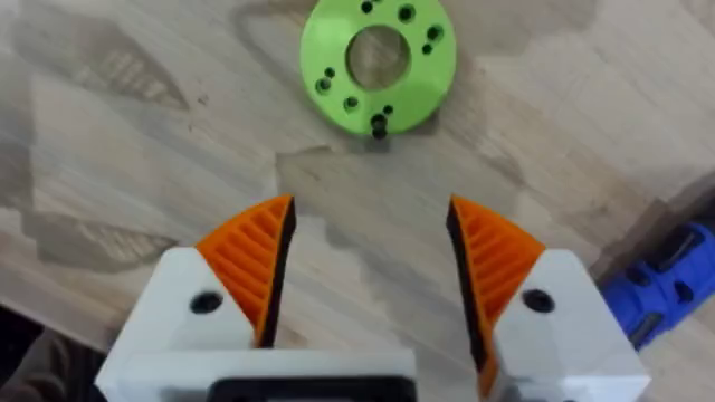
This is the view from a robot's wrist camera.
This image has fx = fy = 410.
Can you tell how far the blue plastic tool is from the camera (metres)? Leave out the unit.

0.269

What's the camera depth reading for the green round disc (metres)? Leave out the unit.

0.221

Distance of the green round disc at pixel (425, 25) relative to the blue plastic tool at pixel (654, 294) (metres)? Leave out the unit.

0.229

